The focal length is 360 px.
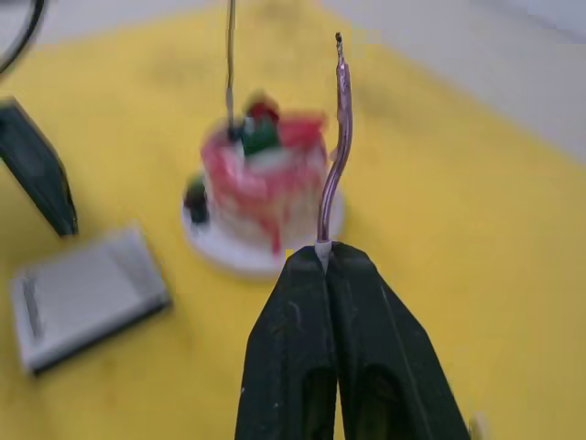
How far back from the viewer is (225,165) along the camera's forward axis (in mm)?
215

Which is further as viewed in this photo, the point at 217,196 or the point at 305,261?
the point at 217,196

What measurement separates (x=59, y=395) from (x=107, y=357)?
0.028 meters

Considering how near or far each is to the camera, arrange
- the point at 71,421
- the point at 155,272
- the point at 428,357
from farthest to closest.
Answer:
the point at 155,272
the point at 71,421
the point at 428,357

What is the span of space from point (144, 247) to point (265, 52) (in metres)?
0.309

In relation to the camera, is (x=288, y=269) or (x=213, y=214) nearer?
(x=288, y=269)

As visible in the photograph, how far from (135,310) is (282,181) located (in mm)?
118

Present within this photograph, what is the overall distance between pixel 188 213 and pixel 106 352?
10.1cm

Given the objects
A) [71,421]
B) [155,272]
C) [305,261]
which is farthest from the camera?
[155,272]

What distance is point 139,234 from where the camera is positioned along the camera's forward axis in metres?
0.254

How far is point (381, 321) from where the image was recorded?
0.067 m

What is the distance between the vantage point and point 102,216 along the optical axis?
0.894ft

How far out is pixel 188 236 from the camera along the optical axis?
245mm

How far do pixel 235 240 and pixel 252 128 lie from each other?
7.5 cm

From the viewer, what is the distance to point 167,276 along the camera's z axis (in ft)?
0.796

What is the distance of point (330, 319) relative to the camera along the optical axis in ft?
0.221

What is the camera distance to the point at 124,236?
0.251 metres

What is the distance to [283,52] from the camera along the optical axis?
448mm

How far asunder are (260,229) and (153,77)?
0.902 feet

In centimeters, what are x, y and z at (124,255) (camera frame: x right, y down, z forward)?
(-11.2, 2.4, 24.1)

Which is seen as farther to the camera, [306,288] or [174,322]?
[174,322]

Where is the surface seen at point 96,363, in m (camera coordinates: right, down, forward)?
(-0.111, 0.083, 0.205)

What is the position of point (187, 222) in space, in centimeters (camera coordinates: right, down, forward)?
(-7.3, 0.2, 25.2)
